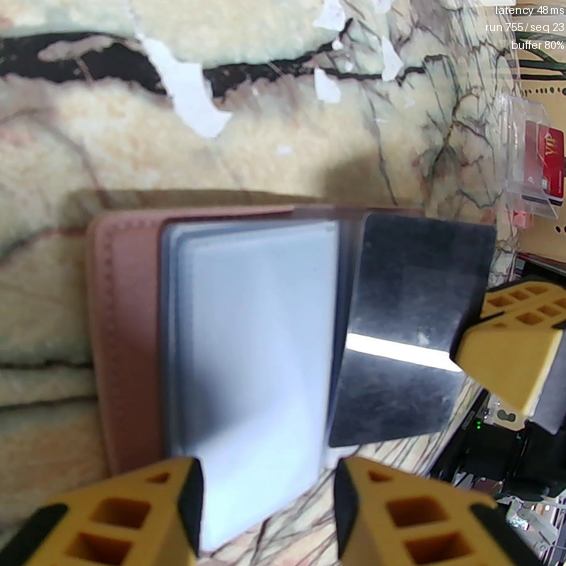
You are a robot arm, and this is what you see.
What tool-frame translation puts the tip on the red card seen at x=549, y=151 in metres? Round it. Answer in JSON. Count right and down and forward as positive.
{"right_m": 0.33, "down_m": -0.04, "forward_m": 0.30}
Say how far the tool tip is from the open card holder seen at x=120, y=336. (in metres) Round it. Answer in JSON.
{"result_m": 0.04}
